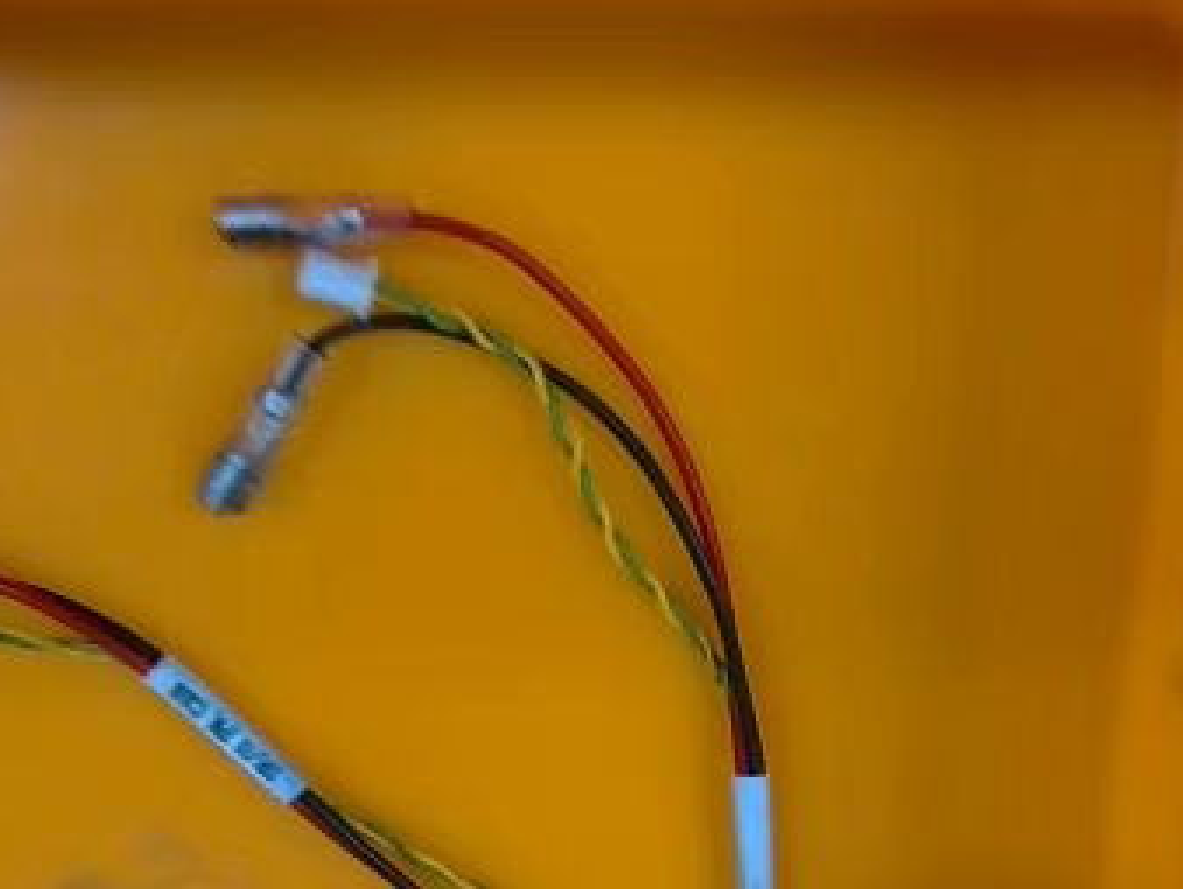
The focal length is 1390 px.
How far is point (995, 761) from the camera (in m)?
0.182
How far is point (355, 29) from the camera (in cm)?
15.2
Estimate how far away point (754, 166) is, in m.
0.159
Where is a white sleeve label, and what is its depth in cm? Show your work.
Pixel: (183, 691)
Edge pixels: (154, 665), (299, 792)
Size in the image = sqrt((299 - 154)^2 + (792 - 665)^2) = 193 px
Physical size ≈ 2.4 cm
Depth = focal length * physical size / size in the image = 1390 * 2.4 / 193 = 17.3 cm
